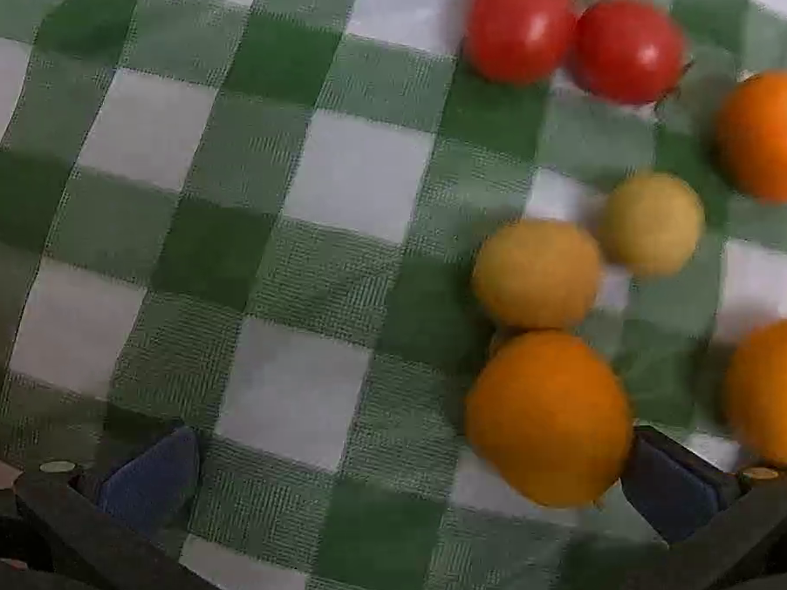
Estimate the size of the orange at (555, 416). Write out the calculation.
Actual span ~ 3.4 cm
Edges: (500, 472), (608, 364)
Apparent span = sqrt((608 - 500)**2 + (472 - 364)**2) = 153 px
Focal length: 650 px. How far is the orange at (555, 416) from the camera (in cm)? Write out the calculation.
Distance from the camera = focal length * actual span / apparent span = 650 * 3.4 / 153 = 14.4 cm
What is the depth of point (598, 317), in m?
0.16
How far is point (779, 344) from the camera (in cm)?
14.7
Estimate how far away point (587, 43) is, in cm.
16.4
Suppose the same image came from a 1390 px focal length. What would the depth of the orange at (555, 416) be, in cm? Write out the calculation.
Distance from the camera = focal length * actual span / apparent span = 1390 * 3.4 / 153 = 30.9 cm
